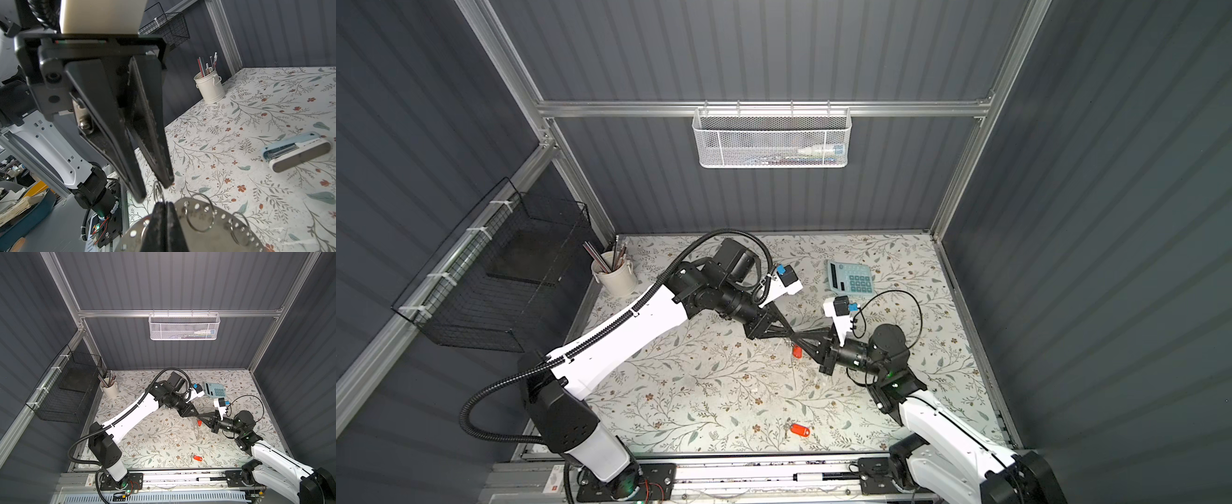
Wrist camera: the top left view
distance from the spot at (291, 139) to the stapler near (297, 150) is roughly 3.4 centimeters
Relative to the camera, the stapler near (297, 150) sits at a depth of 30.4 centimeters.
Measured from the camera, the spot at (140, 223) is 10.8 centimeters away.
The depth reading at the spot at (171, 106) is 79.3 centimeters.
